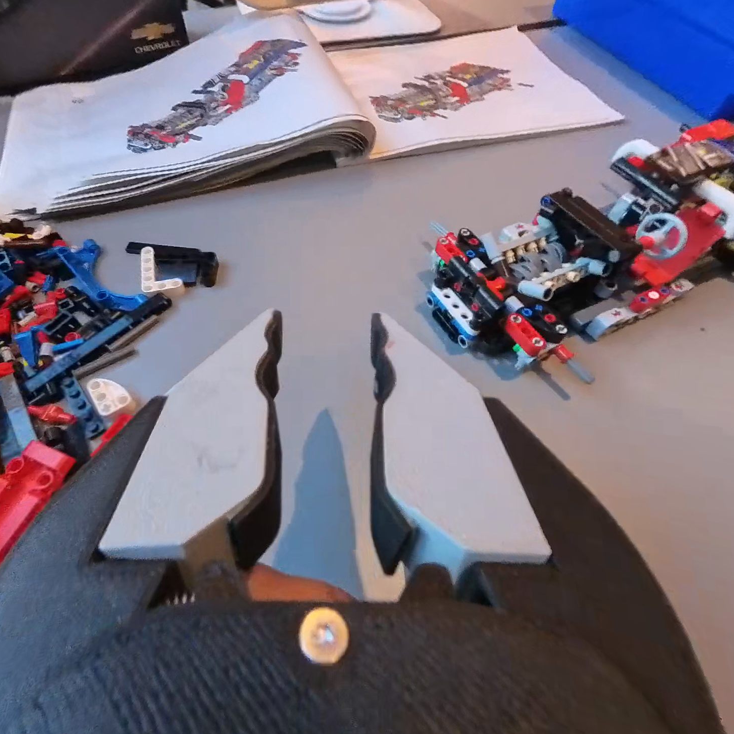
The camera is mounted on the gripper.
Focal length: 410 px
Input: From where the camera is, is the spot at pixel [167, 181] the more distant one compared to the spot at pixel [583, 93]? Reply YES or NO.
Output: NO
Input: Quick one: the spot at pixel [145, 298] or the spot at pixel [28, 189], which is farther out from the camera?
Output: The spot at pixel [28, 189] is deeper.
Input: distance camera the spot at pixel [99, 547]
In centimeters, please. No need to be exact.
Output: I'd estimate 6 cm.
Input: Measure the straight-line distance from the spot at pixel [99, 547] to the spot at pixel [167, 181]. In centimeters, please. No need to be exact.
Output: I get 28 cm.
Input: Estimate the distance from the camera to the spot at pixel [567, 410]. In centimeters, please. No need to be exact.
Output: Roughly 22 cm.
